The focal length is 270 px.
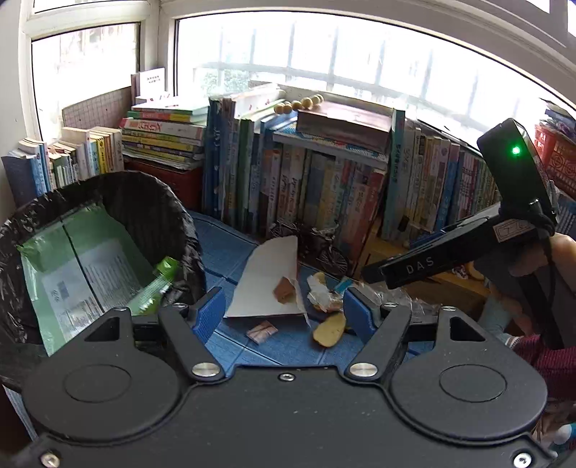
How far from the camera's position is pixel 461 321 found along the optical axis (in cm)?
7.5

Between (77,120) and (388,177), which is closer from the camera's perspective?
(388,177)

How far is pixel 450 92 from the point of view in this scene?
19.04 inches

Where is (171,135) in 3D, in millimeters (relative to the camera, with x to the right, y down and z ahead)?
(-244, -192, 510)

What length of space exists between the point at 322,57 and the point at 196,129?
37.2cm

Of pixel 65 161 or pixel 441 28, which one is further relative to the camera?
pixel 65 161

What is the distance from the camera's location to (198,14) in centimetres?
55.3

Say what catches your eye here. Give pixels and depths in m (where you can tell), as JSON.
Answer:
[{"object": "trash bin", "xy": [151, 202], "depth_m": 0.282}, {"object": "green wrapper", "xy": [158, 277]}, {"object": "brown scrap", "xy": [283, 289], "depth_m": 0.469}, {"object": "blue floor mat", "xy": [223, 245], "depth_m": 0.551}, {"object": "green mailer bag", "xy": [83, 263], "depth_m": 0.279}]

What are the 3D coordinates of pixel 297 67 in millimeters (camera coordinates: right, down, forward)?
(29, -418, 623)

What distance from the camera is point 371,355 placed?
6.5 cm

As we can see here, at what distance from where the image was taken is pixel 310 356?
37.8 cm

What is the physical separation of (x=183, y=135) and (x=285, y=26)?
1.333 feet

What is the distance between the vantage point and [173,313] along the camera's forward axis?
3.46 inches

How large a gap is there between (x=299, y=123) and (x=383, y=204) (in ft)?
0.68

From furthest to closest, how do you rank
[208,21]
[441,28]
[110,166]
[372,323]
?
[208,21], [110,166], [441,28], [372,323]

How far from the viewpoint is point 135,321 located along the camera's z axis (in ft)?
0.27

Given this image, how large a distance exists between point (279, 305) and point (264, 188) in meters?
0.23

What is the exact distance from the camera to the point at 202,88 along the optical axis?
0.76 metres
